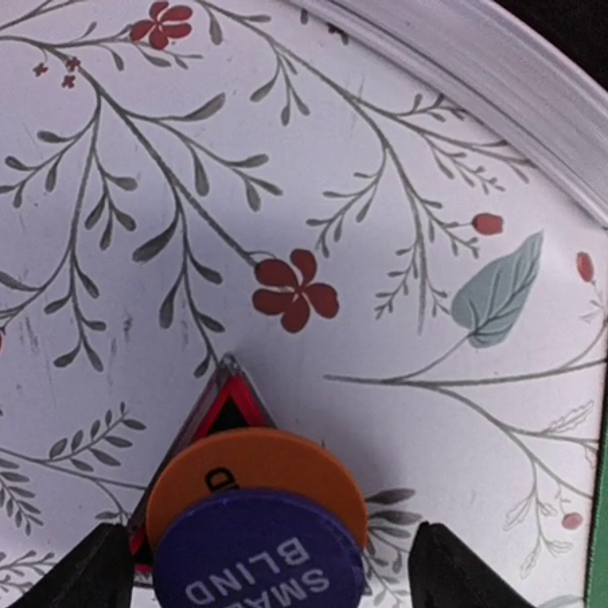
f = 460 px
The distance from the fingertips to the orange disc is 0.03 meters.
